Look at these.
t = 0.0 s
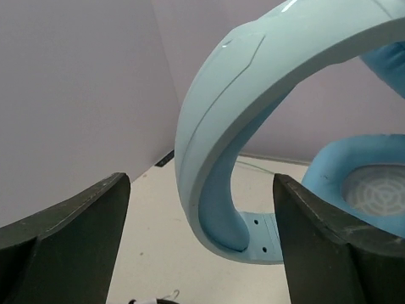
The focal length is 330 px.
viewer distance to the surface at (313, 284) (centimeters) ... 8.8
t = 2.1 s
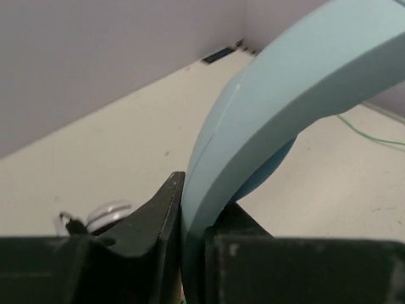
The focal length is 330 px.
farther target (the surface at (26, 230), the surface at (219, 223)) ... surface at (26, 230)
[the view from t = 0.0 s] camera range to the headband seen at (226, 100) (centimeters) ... 13.1
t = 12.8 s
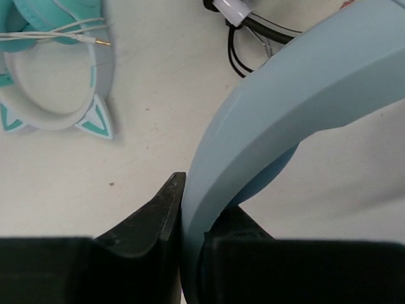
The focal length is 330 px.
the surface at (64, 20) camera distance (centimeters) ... 31.6
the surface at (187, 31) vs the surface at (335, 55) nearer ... surface at (335, 55)
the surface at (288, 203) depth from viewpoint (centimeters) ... 32.2
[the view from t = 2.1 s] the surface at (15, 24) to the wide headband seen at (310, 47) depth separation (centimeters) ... 47.5
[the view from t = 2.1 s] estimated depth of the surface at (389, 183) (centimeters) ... 55.7
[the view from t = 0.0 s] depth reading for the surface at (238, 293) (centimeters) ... 56.3
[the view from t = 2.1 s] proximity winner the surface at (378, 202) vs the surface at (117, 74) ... surface at (378, 202)
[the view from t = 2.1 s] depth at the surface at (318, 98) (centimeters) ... 6.7
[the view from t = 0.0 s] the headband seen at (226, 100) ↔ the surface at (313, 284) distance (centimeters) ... 7.4
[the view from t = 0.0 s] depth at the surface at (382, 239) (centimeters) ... 7.5
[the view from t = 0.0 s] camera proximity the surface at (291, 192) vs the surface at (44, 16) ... surface at (291, 192)
